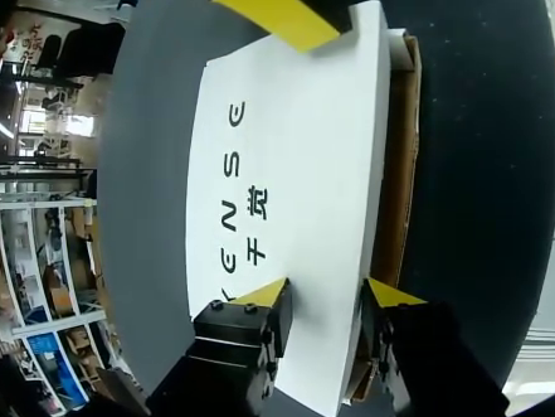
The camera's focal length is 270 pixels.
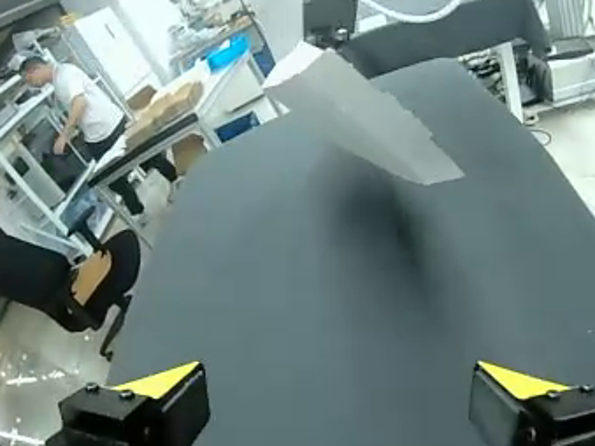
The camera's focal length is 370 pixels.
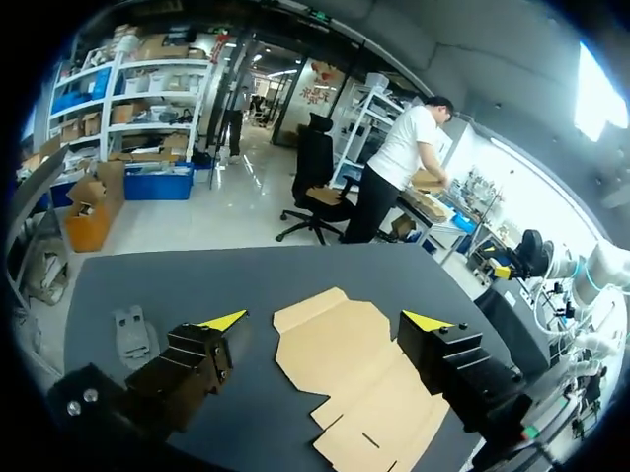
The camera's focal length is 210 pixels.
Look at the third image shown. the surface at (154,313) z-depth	0.260 meters.
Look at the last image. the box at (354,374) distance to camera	0.303 meters.
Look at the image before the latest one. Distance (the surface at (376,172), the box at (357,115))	0.305 meters.
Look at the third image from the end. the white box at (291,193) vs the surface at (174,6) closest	The white box at (291,193).
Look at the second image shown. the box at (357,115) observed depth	0.238 meters.
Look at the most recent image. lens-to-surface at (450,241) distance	3.256 meters.
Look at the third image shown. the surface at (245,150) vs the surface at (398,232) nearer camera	The surface at (398,232).
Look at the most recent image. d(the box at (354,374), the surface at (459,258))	3.751 meters.
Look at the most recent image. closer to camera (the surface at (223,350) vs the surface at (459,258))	The surface at (223,350).
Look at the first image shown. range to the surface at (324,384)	0.116 meters.
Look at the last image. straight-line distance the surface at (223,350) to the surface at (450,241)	4.071 meters.
